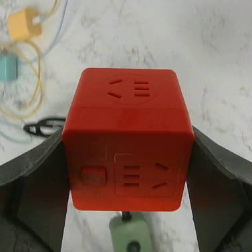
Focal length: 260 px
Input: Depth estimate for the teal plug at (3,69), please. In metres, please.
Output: 0.406
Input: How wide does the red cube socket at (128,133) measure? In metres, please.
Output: 0.058
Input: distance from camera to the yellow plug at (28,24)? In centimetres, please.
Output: 38.5
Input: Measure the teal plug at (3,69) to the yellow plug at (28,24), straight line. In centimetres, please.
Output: 8.4
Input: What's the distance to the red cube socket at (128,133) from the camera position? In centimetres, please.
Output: 11.2
